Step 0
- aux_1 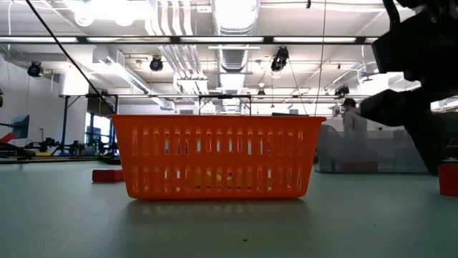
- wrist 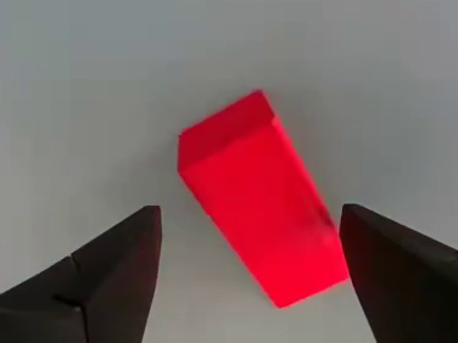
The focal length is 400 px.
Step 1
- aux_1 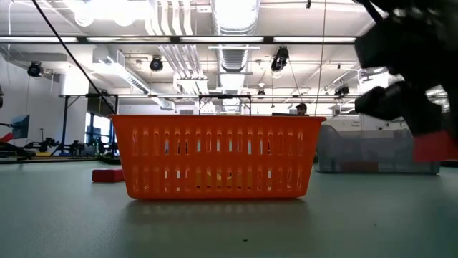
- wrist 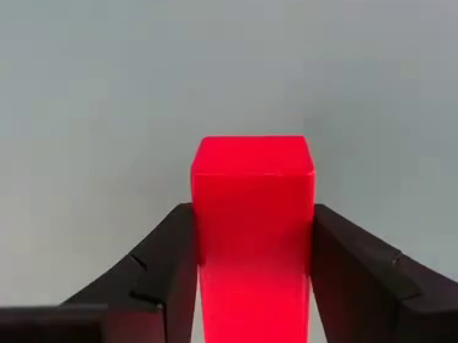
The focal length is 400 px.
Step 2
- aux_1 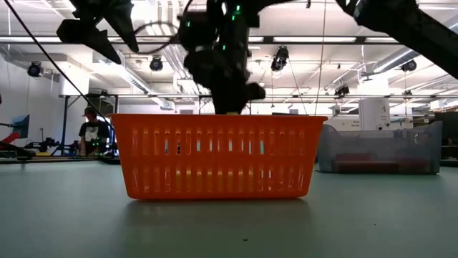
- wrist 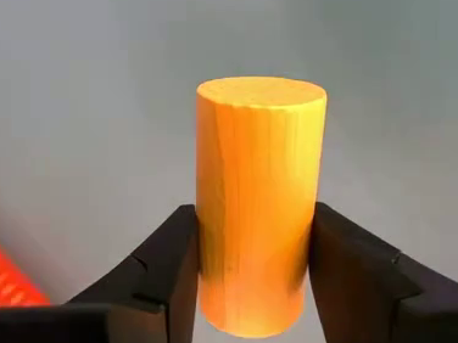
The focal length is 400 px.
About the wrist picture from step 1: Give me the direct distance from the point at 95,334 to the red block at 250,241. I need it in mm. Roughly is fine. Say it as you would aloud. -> sixty-two millimetres
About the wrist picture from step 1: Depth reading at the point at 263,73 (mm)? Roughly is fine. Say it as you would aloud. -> one hundred forty-one millimetres
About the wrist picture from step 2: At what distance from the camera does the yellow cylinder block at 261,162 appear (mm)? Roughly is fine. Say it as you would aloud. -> seventy-nine millimetres
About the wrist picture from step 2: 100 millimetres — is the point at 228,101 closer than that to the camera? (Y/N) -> Y
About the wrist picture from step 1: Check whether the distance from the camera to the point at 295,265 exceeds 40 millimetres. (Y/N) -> Y
